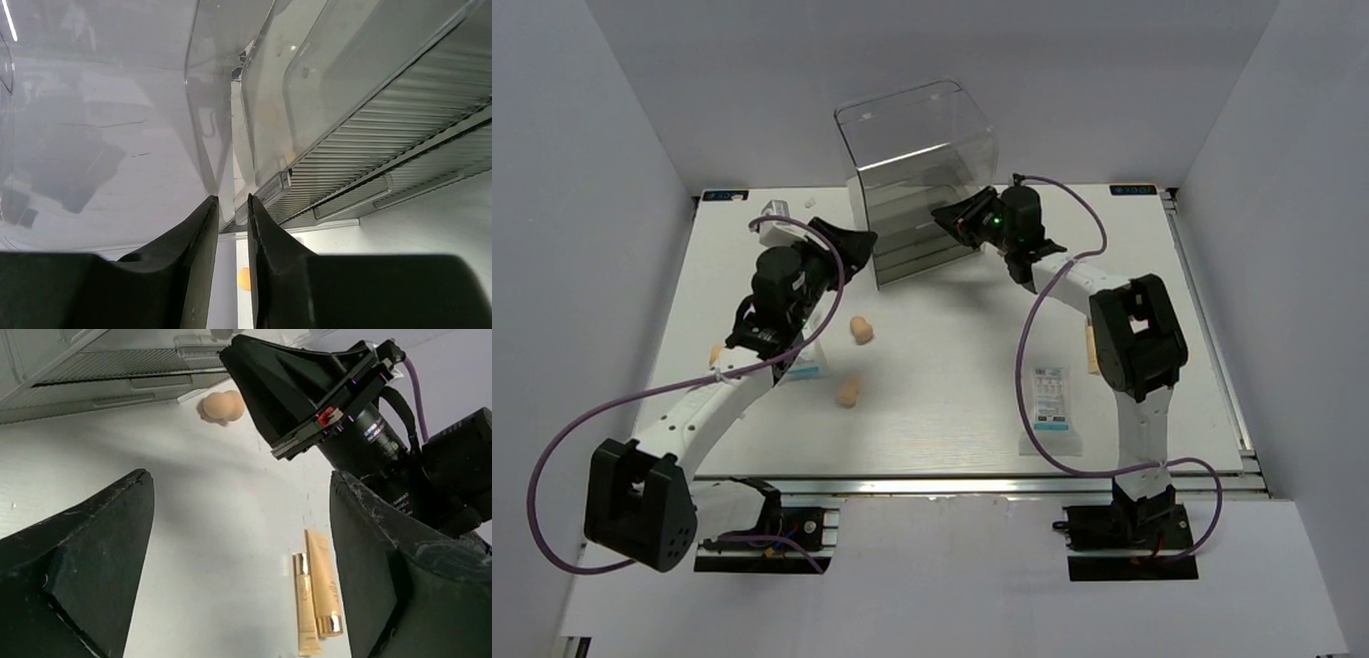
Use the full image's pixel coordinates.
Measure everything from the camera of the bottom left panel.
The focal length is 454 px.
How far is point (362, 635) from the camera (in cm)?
10.1
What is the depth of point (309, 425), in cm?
32.4
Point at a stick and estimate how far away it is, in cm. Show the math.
Location: (302, 604)
Edges: (296, 554), (310, 656)
Size in pixels = √((310 − 296)² + (656 − 554)²) = 103 px
Actual size ≈ 12.6 cm
Depth = focal length × actual size / size in pixels = 454 × 12.6 / 103 = 55.5 cm
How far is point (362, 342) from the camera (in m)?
0.392
